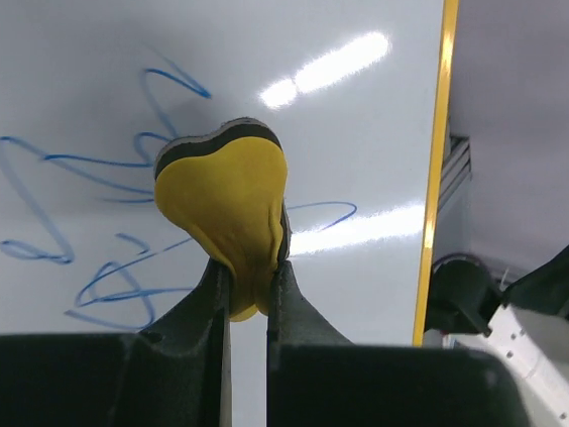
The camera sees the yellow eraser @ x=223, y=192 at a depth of 11.1 cm.
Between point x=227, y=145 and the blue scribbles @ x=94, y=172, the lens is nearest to point x=227, y=145.
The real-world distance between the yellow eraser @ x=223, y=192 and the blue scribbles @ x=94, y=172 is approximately 8.6 cm.
